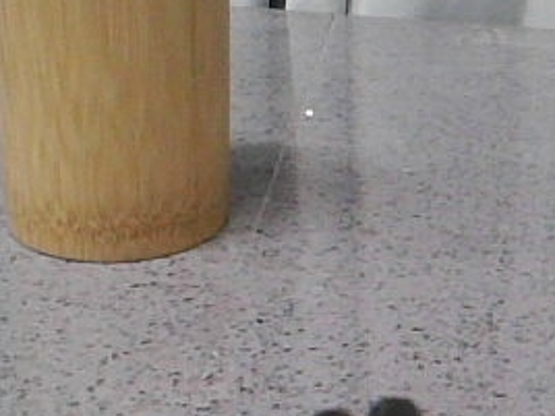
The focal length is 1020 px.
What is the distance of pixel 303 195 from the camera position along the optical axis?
40.5cm

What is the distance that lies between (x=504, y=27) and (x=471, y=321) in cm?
38.7

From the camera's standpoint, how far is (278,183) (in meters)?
0.416

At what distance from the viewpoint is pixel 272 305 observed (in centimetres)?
32.4

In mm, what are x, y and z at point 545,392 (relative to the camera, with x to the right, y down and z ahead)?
(76, 52, 283)

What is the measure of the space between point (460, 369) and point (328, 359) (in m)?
0.039

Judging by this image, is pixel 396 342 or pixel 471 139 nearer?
pixel 396 342

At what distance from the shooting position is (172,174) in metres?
0.343

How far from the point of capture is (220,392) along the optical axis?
11.08 inches

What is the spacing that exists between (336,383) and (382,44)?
363 millimetres

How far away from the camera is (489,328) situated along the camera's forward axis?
0.315 metres

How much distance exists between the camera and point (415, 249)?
1.192 ft

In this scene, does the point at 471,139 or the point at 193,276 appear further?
the point at 471,139

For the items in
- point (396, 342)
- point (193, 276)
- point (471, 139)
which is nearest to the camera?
point (396, 342)

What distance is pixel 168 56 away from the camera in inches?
12.89

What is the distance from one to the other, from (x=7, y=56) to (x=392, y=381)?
0.150 m

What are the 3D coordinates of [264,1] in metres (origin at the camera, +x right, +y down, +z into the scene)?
(-0.009, -0.140, 0.694)

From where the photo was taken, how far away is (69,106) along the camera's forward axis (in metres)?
0.323

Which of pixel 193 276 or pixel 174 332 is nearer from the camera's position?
pixel 174 332

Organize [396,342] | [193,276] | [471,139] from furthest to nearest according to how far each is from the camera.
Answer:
[471,139] > [193,276] > [396,342]

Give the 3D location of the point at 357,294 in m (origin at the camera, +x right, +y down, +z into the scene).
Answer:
(0.026, 0.028, 0.332)

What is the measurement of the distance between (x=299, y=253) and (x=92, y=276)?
0.071 m

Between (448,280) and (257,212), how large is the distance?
8.4 centimetres
